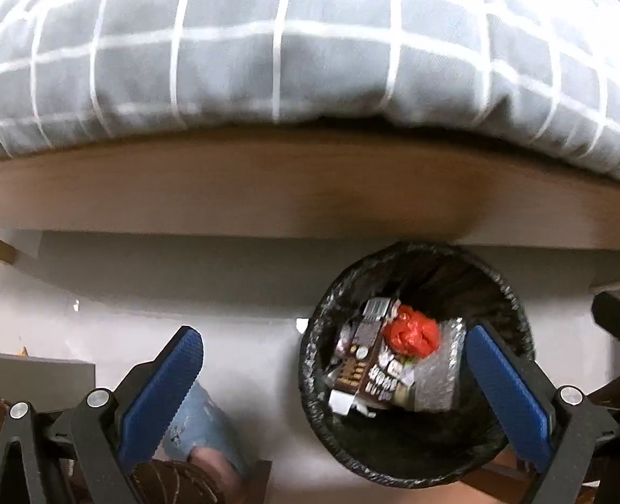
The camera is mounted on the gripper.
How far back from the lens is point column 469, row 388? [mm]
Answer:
About 389 millimeters.
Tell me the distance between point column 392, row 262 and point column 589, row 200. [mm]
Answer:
Best guess: 227 millimeters.
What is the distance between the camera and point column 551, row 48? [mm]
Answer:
Roughly 117 millimeters from the viewpoint.
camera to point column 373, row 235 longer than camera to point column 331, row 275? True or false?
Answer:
false
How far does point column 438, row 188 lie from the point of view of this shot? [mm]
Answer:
That's 242 millimeters.
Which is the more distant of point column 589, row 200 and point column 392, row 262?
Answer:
I think point column 392, row 262.
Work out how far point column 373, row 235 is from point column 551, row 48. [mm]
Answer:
~253 millimeters
